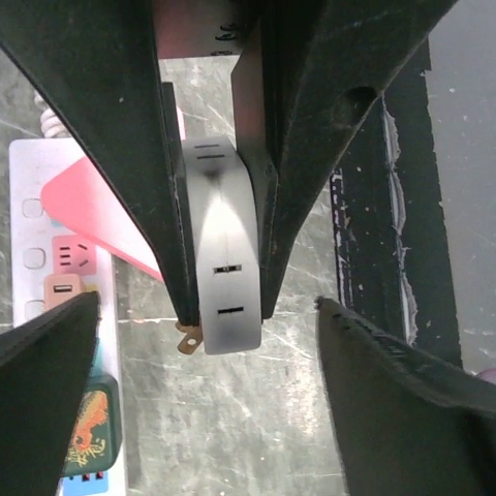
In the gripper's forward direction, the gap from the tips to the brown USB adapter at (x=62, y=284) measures 9.8 centimeters.
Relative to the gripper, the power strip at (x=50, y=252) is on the left.
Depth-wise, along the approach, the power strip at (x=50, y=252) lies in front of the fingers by 14.5 centimeters.
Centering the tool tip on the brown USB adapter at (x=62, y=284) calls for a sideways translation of 10.9 centimeters to the left.
